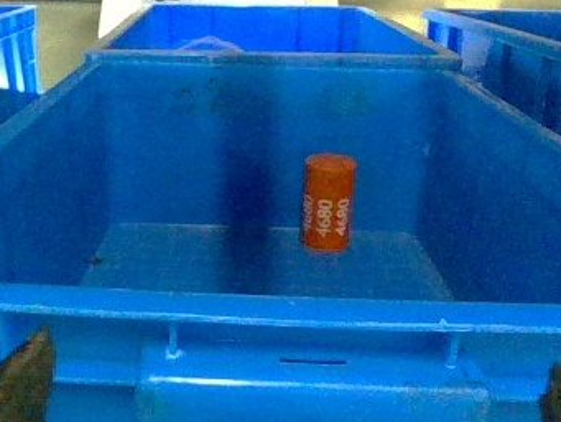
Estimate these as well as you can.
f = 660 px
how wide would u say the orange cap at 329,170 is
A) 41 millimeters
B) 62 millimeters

A

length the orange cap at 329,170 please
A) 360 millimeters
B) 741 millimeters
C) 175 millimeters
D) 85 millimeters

D

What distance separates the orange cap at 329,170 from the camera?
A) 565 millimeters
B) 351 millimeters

A

